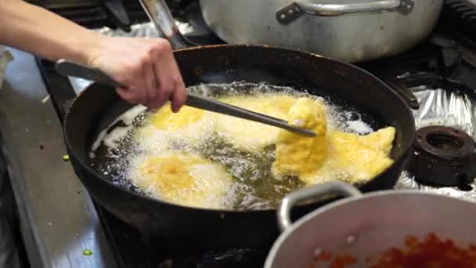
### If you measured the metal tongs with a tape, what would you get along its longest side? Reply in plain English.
Around 27.0 cm, longest side.

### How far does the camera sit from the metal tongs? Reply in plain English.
Estimated at 81.3 cm.

